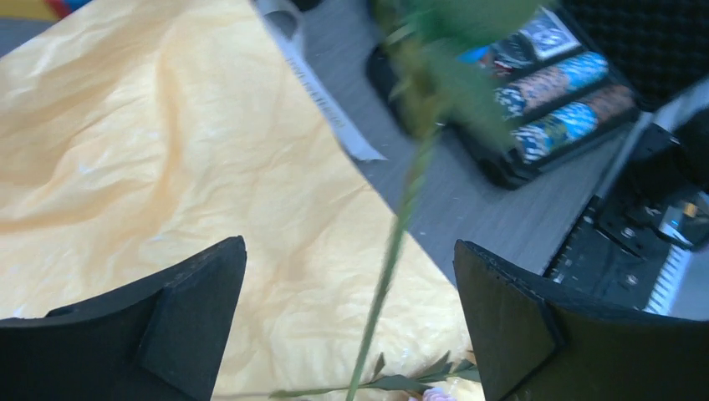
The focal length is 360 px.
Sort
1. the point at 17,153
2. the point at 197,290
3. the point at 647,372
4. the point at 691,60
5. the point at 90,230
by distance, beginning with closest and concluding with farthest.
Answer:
the point at 647,372 < the point at 197,290 < the point at 17,153 < the point at 90,230 < the point at 691,60

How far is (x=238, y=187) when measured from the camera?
1.151 feet

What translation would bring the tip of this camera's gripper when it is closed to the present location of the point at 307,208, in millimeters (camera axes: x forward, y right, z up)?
(226, -46, 11)

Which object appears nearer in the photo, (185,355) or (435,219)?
(185,355)

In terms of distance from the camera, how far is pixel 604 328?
6.1 centimetres

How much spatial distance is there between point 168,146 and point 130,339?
0.303 m

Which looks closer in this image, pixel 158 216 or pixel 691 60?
pixel 158 216

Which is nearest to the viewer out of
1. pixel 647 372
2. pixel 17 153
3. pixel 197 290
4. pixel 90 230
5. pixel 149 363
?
pixel 647 372

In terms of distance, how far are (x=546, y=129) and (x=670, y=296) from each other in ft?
0.805

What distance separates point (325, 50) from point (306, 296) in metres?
0.309

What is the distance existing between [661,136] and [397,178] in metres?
0.377

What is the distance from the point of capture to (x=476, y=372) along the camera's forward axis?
1.078 feet

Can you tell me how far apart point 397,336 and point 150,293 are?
0.985 ft

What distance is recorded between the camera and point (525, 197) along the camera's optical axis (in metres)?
0.430

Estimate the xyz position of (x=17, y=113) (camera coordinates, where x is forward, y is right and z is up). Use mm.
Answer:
(263, -248, 65)

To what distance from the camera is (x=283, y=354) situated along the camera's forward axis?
0.328 metres

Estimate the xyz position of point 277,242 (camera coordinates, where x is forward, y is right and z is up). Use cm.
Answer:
(36.0, -7.7, -4.1)

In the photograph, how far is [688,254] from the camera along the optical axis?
43.5cm

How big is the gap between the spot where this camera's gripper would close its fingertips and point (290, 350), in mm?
223

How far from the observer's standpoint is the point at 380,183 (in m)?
0.408

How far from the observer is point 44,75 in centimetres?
26.7

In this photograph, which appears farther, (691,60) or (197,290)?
(691,60)

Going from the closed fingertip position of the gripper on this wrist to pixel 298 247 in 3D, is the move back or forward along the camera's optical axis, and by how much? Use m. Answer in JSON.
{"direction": "forward", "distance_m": 0.214}

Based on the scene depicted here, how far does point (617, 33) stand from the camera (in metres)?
0.461

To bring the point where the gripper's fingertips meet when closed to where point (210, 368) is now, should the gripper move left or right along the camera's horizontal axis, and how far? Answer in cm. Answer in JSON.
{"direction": "left", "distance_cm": 4.3}

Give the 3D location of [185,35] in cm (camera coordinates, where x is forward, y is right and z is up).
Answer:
(33.5, -15.8, 15.5)

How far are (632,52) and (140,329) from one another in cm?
59.2
